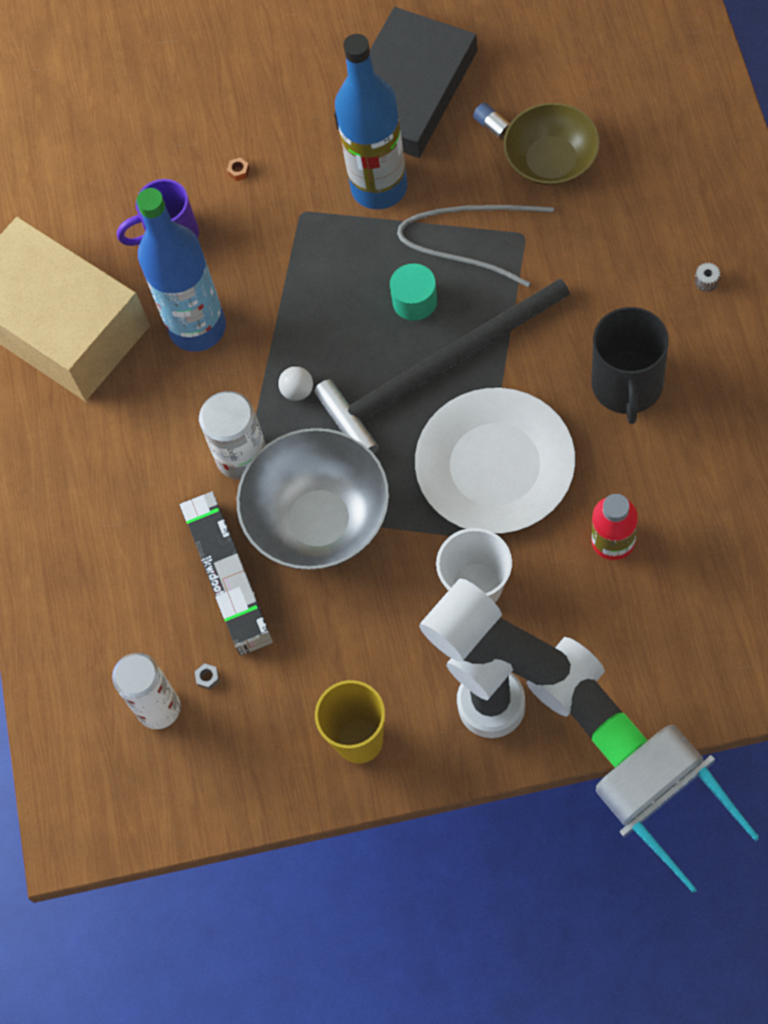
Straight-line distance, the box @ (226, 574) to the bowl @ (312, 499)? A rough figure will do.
The distance is about 15 centimetres.
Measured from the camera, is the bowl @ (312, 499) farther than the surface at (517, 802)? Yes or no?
no
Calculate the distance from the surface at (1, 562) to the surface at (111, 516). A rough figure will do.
Just about 15 centimetres.
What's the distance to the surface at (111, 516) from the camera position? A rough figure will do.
Its depth is about 227 centimetres.
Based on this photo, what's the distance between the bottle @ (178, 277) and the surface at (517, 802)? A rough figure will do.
I'd say 99 centimetres.
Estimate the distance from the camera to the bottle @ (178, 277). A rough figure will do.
Somewhere near 218 centimetres.
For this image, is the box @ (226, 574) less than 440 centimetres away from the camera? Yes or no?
yes
